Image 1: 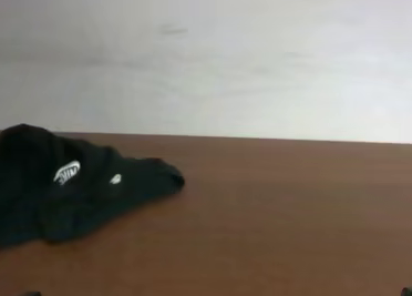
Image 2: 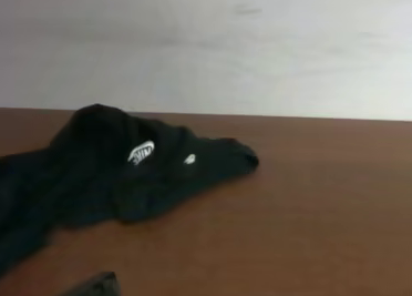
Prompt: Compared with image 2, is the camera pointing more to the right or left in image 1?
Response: right

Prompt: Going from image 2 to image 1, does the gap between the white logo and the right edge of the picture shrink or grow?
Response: grow

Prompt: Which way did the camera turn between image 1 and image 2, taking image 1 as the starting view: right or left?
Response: left

